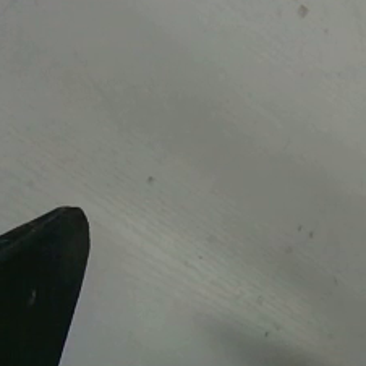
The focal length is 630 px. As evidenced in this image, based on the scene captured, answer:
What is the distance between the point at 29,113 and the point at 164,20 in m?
0.086

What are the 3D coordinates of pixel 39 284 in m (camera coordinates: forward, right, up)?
(0.132, -0.027, -0.020)

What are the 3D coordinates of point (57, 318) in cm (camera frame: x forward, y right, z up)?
(14.1, -2.5, -2.8)

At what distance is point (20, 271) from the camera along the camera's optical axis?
12.4 cm

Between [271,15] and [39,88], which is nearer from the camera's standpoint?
[39,88]

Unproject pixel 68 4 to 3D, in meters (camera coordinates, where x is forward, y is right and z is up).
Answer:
(0.331, -0.056, 0.091)

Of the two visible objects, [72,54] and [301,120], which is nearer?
[72,54]

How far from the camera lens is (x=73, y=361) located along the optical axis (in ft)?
1.035

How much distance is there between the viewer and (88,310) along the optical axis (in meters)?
0.319

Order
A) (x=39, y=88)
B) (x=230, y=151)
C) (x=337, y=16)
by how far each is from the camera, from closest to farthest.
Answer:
(x=39, y=88) < (x=230, y=151) < (x=337, y=16)

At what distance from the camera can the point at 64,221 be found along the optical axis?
0.145 metres

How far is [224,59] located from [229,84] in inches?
0.58

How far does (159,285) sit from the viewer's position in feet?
1.082

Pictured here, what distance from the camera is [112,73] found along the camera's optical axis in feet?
1.095

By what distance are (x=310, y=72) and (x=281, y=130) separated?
0.041 m

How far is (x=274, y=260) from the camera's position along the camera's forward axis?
34.7 cm

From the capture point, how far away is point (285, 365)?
344mm

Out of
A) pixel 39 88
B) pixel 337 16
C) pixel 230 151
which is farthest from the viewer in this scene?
pixel 337 16

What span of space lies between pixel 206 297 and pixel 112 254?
2.09 inches

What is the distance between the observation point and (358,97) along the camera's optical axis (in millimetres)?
372

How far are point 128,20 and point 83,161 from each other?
78mm

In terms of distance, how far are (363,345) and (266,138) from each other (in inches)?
5.22

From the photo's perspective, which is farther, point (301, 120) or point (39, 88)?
point (301, 120)
